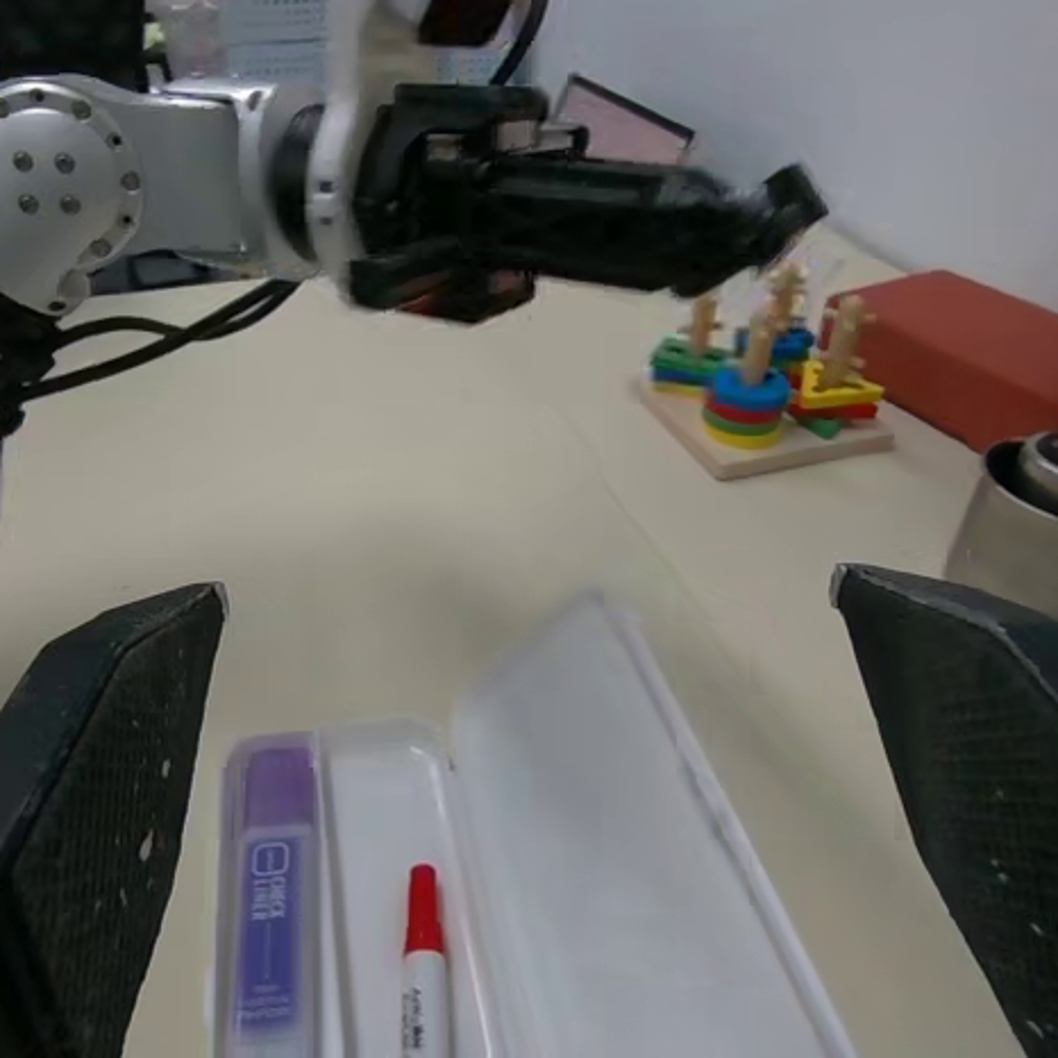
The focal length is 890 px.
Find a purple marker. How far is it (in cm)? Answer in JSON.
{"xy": [273, 1011], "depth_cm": 28.3}
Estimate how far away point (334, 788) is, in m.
0.361
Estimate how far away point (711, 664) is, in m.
0.424
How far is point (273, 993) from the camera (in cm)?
28.7
